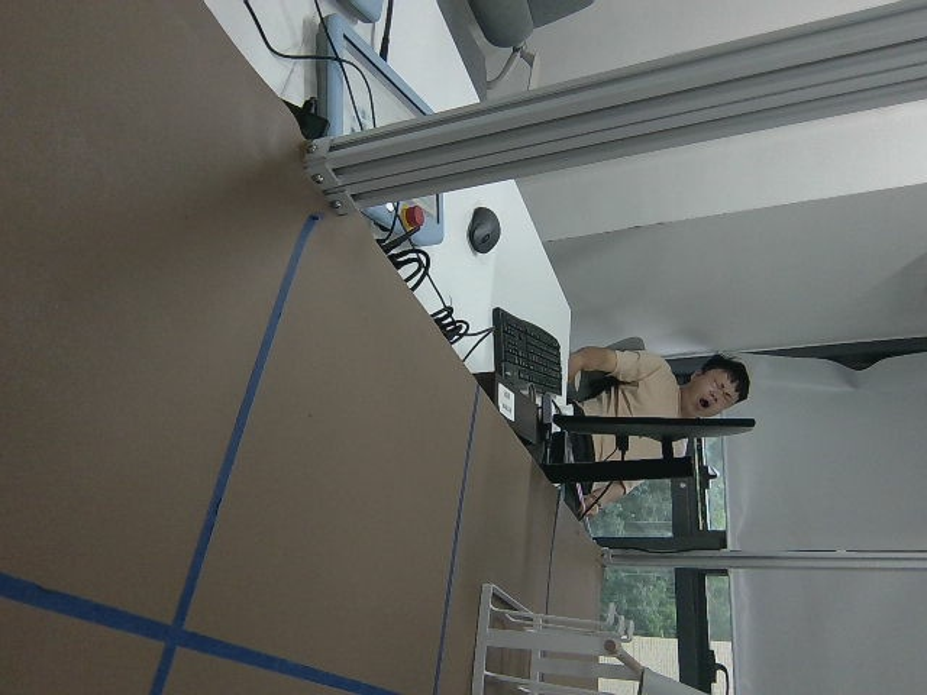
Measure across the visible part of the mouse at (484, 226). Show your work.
True size: about 8.6 cm
Endpoints: (484, 207), (484, 252)
Apparent size = 252 - 207 = 45 px
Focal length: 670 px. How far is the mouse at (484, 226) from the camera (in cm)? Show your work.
Depth = focal length * true size / apparent size = 670 * 8.6 / 45 = 128.0 cm
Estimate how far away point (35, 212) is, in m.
0.353
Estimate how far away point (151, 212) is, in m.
0.425
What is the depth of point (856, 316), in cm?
274.6
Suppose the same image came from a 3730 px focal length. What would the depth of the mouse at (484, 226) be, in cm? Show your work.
Depth = focal length * true size / apparent size = 3730 * 8.6 / 45 = 712.8 cm
